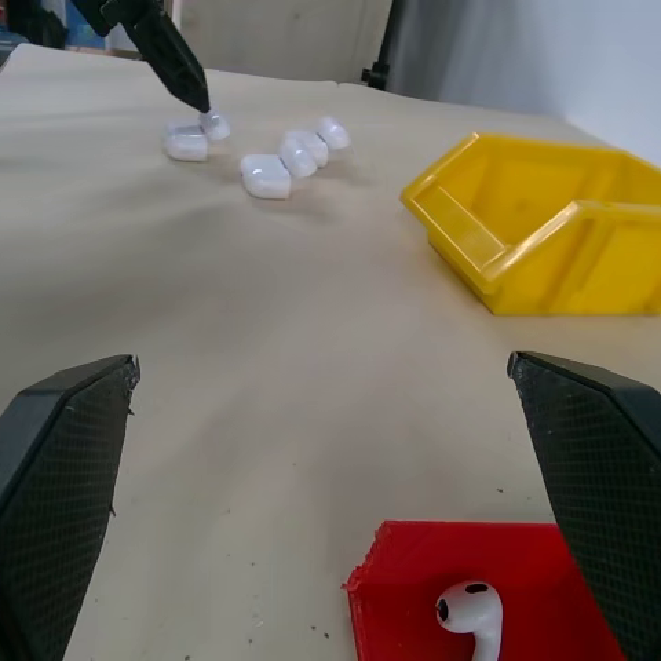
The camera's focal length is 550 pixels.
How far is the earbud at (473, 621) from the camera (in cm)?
14.8
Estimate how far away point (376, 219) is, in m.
0.40
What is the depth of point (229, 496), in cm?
18.5
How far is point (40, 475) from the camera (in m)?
0.06
